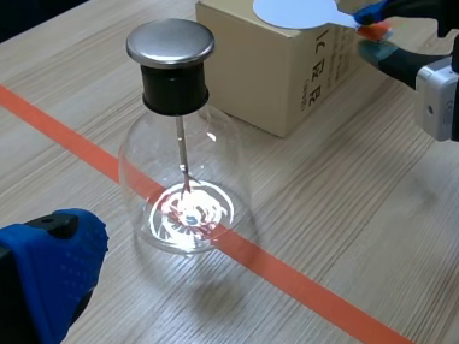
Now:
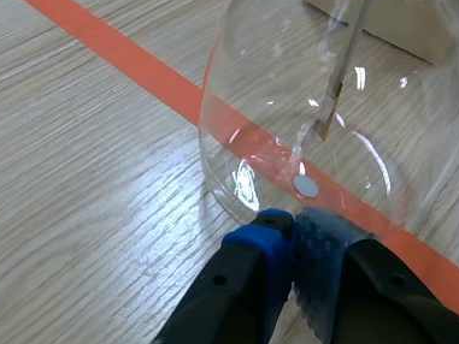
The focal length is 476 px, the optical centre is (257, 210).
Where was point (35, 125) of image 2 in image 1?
[46, 202]
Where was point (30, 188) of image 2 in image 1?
hidden
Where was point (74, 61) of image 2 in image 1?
[66, 163]
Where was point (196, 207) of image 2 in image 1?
[131, 237]
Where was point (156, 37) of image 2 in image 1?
[113, 143]
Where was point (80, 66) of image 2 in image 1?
[69, 166]
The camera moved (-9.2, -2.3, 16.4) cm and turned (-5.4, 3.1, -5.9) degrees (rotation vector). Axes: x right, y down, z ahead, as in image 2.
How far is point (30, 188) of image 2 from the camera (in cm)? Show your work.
In image 1: hidden, so can't triangulate
Depth ≈ 19.2 cm
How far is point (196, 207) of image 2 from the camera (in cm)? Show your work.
In image 1: (131, 237)
Lens distortion: small
With the camera's turn undone = (131, 237) rotated by (5.4, -3.1, 5.9) degrees = (103, 178)
Disparity in x = 103 - 196 = -93 px
Pixels from centre = 103 - 257 = -154 px
Depth = (focal length × move right - pixels from centre × move ahead) / disparity = (476 × (-9.2) - (-154) × 16.4) / (-93) = (-4379.2 - (-2525.6)) / (-93) = -1853.6 / (-93) = 19.9 cm
